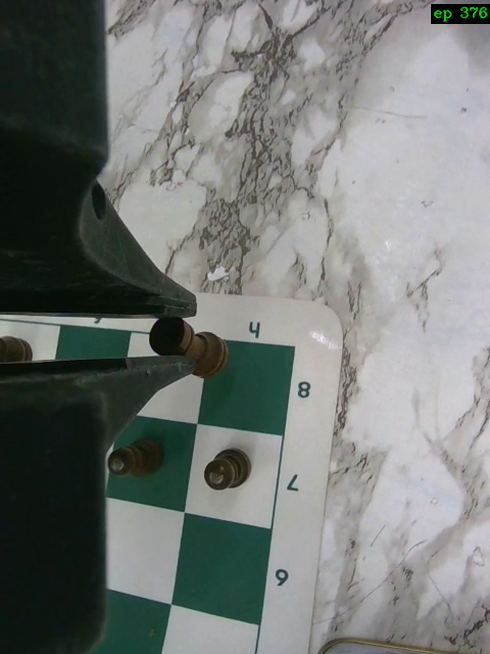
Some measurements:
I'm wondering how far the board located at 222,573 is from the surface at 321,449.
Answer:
6.5 centimetres
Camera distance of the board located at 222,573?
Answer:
17.3 centimetres
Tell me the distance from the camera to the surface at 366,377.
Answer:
17.8 centimetres
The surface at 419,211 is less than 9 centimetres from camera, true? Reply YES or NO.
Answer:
NO
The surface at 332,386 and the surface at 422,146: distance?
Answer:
11.0 centimetres
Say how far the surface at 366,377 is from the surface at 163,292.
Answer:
10.1 centimetres
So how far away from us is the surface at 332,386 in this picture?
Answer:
17.9 centimetres
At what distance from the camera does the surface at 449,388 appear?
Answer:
17.1 centimetres
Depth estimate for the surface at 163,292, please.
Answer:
11.1 centimetres
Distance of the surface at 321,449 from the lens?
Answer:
17.5 centimetres
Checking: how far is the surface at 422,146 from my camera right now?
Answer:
19.3 centimetres
